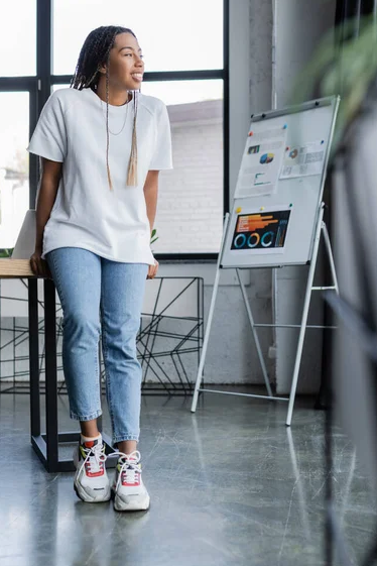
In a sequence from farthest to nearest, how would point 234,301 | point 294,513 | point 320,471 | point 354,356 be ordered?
point 234,301, point 320,471, point 294,513, point 354,356

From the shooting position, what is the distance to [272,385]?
4320 mm

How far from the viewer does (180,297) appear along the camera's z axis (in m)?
4.21

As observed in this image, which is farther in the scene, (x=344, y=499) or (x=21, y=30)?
(x=21, y=30)

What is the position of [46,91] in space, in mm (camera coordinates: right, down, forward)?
(-923, -1248, 4657)

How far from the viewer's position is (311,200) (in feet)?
11.1

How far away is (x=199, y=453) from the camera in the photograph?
2.54m

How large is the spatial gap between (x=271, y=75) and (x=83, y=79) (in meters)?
2.56

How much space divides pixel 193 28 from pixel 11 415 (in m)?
2.74

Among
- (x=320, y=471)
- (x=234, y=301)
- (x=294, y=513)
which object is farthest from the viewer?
(x=234, y=301)

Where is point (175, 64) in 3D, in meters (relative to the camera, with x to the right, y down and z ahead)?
(-0.08, -1.43, 4.66)

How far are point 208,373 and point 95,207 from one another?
8.85ft

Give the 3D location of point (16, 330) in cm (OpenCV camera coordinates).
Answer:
(-109, 30, 450)

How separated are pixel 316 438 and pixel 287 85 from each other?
7.01 ft

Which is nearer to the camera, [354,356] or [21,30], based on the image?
[354,356]

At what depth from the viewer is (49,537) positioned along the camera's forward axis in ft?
5.35

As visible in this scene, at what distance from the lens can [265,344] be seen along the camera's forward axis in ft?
14.6

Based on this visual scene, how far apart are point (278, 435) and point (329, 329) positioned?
2.16 meters

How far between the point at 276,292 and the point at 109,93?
2.15 meters

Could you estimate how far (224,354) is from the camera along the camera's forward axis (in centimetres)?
451

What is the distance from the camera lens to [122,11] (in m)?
4.69

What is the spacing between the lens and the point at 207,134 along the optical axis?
15.1 ft
